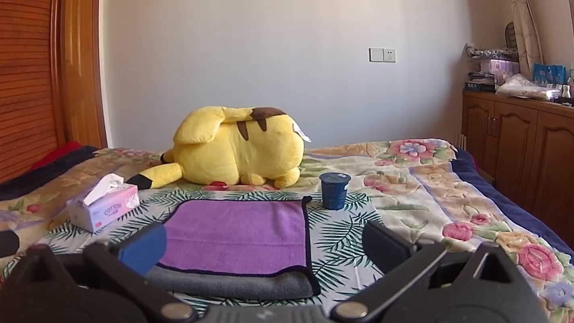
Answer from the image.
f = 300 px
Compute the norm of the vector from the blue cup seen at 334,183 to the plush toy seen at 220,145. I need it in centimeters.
35.3 centimeters

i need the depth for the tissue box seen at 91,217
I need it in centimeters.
49.8 centimeters

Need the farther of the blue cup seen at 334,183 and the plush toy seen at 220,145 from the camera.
the plush toy

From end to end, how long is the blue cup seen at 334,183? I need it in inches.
3.1 inches

